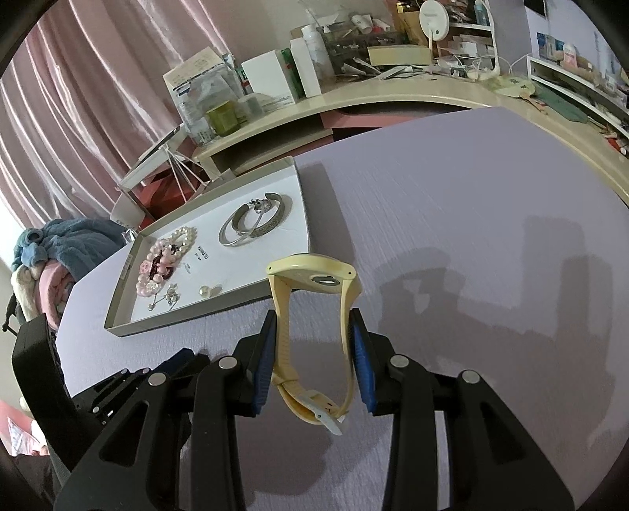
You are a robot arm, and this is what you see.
Q1. Let me check the distance from the spot at pixel (146, 358) to the spot at pixel (449, 353).
[a] 14.3cm [b] 28.6cm
A1. b

Q2. Which sits further from the lens, the spot at pixel (431, 225) or the spot at pixel (412, 124)?
[a] the spot at pixel (412, 124) [b] the spot at pixel (431, 225)
A2. a

Q3. Find the depth of the spot at pixel (146, 358).
[a] 20.3cm [b] 38.0cm
A3. a

Q4. Quick one: how much further out is the spot at pixel (245, 64) than the spot at pixel (277, 273)?
[a] 38.8cm [b] 72.3cm [c] 20.9cm [d] 11.2cm
A4. a

